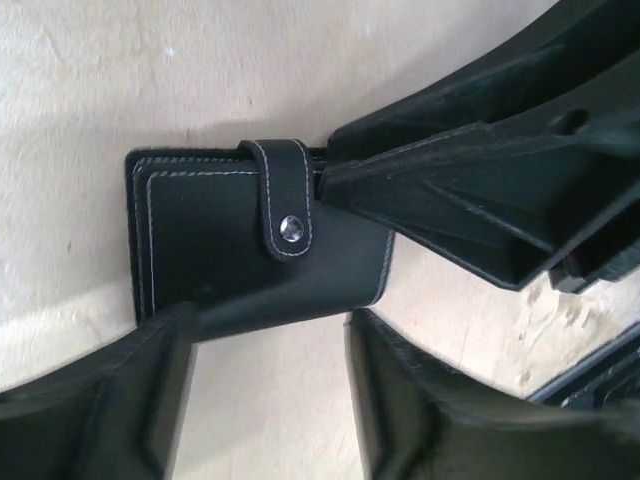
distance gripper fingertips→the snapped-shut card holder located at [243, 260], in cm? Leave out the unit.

2.4

